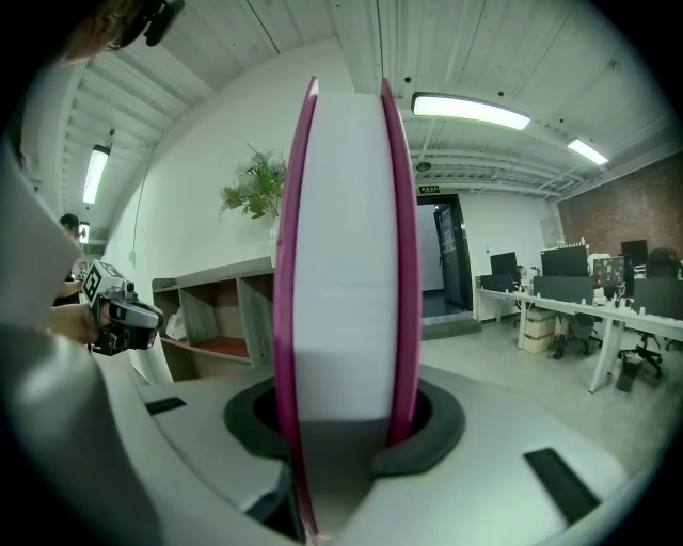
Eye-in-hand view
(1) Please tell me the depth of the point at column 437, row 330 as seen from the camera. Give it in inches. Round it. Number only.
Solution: 96
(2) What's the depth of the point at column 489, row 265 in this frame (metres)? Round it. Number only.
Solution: 2.38
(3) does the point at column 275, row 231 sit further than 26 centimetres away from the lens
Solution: Yes
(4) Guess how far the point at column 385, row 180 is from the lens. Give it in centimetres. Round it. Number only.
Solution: 6
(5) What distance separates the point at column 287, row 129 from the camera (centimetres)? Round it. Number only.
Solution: 47
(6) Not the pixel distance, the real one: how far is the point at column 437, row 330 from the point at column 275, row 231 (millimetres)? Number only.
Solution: 2916
